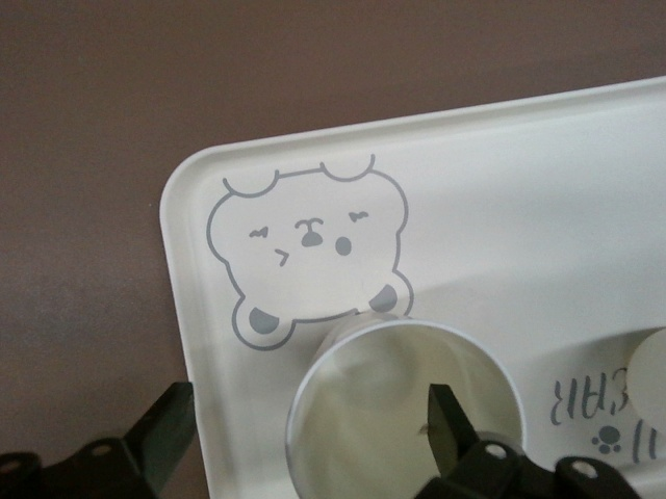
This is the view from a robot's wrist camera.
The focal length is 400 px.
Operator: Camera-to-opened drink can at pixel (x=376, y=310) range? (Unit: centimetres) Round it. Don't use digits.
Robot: not visible
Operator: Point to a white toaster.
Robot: not in this picture
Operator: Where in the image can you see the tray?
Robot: (x=520, y=208)
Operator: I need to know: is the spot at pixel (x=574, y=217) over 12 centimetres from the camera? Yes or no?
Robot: yes
